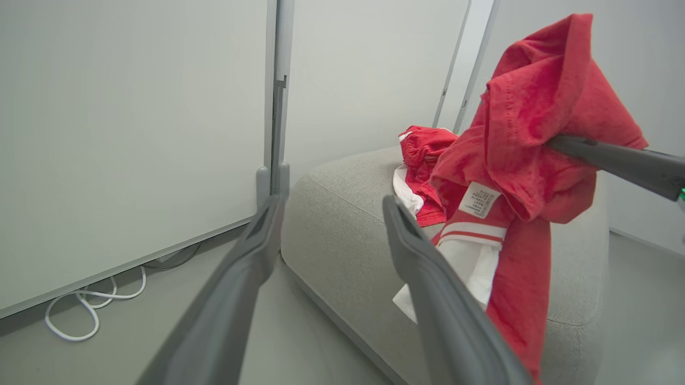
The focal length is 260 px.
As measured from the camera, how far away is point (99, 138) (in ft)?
1.536

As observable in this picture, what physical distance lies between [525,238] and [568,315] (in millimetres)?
186

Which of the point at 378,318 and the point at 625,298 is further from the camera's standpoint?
the point at 625,298

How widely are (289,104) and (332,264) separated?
489 millimetres

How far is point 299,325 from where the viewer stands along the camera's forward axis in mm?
593

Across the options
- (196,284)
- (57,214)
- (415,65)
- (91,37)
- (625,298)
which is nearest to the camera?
(91,37)

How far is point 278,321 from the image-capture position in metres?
0.594

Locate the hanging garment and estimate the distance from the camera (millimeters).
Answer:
(535, 139), 184 millimeters

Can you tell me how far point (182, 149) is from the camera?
587mm

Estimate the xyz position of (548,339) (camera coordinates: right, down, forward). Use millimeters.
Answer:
(229, 173, 278)

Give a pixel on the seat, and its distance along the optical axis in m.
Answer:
[343,235], 0.452 m

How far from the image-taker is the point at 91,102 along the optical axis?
0.439m

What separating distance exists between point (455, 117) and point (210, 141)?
1.355 metres

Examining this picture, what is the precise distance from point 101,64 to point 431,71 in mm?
1232

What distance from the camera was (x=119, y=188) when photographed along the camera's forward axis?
52.3 cm

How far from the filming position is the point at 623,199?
1114 millimetres

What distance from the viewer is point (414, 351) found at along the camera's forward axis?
37.9cm

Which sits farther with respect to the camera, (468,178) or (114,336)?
(114,336)

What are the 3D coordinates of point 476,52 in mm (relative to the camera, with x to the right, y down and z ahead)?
(693, -678, 1325)
